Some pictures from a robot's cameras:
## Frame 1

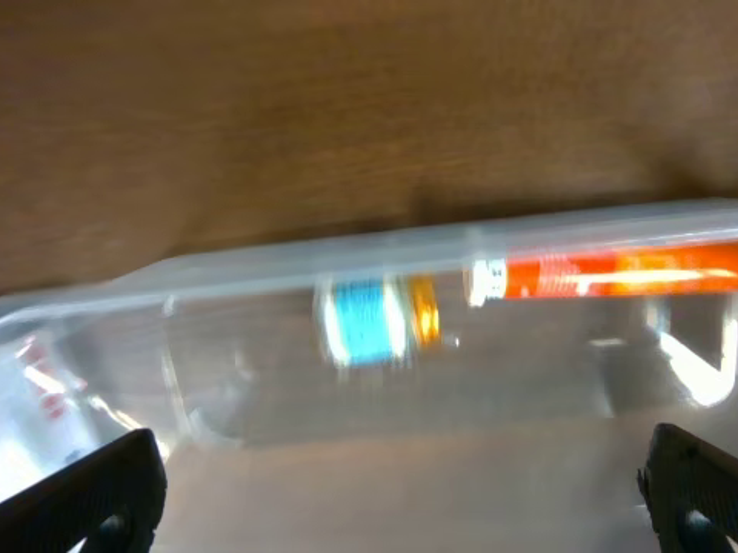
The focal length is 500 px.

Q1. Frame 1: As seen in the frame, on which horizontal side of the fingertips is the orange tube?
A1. Right

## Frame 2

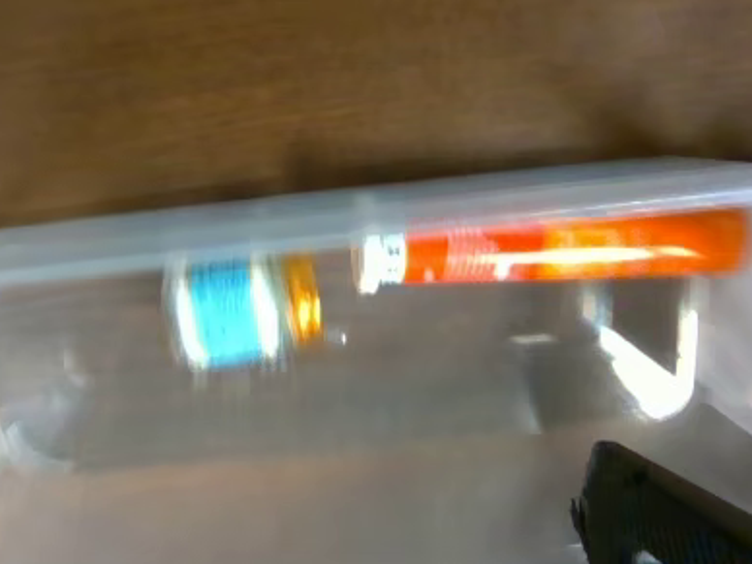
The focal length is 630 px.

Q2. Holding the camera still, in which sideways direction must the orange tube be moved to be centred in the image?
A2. Left

